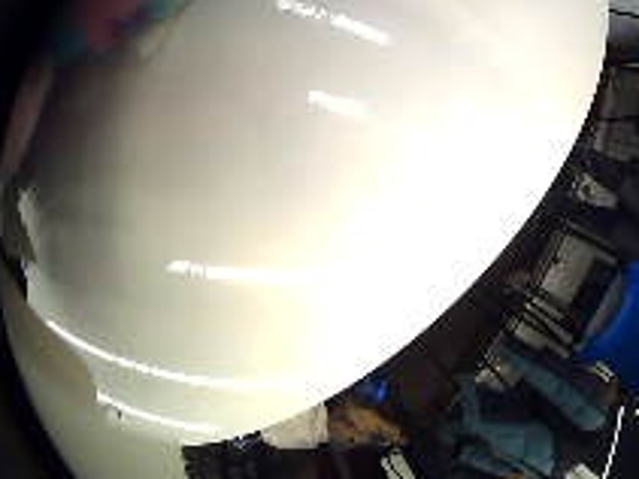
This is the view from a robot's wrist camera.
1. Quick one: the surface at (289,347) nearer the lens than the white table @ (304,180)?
No
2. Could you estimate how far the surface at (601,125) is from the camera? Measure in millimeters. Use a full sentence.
Along the camera's viewing axis, the surface at (601,125) is 684 mm out.
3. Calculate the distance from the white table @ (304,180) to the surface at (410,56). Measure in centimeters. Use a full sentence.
The direct distance between the white table @ (304,180) and the surface at (410,56) works out to 5.8 cm.
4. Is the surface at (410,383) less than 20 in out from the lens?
No
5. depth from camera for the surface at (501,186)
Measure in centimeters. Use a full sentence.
From the viewpoint of this photo, the surface at (501,186) is 8.5 cm away.
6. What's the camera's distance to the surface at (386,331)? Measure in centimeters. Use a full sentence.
The surface at (386,331) appears at a camera distance of 10.7 cm.
